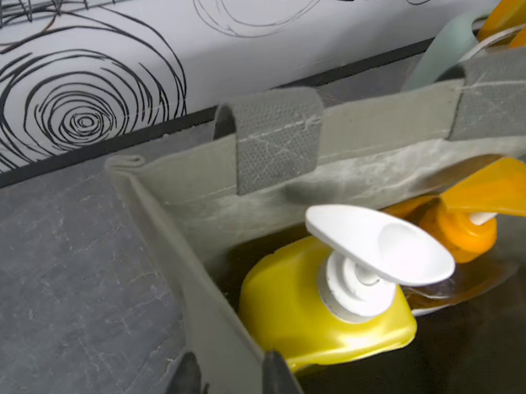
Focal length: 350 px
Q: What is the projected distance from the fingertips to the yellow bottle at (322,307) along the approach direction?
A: Looks like 7.0cm.
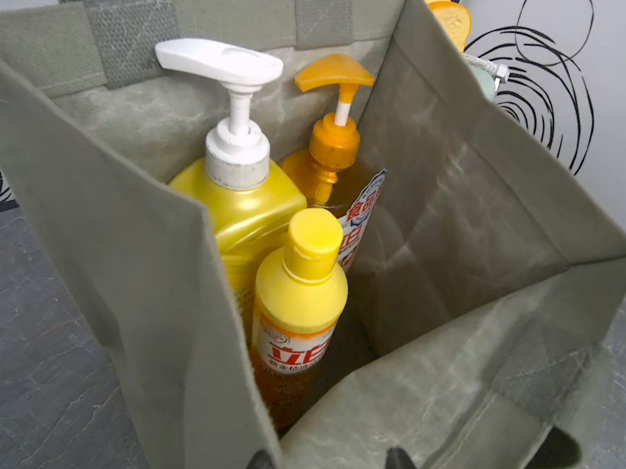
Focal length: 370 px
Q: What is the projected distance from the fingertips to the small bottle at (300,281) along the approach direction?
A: Looks like 10.4cm.
